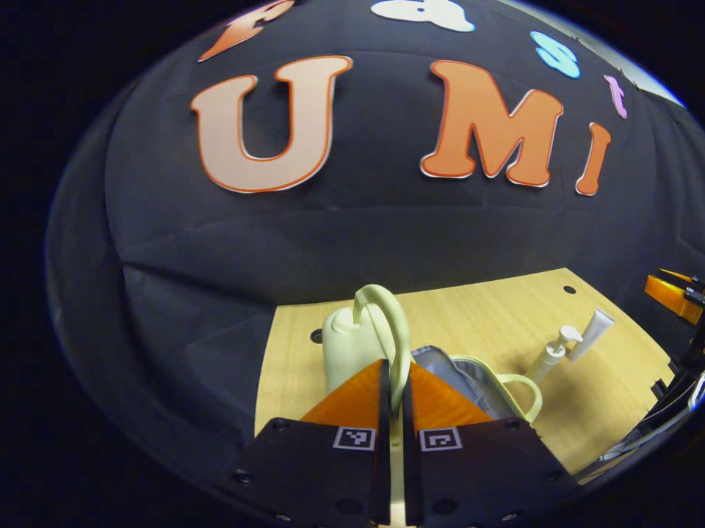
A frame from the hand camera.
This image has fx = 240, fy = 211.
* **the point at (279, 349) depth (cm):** 55
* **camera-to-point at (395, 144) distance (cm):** 42
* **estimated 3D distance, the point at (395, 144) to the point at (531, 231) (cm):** 52
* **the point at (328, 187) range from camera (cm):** 48
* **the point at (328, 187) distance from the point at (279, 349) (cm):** 46
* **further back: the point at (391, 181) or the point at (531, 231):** point at (531, 231)
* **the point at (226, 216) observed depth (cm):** 49
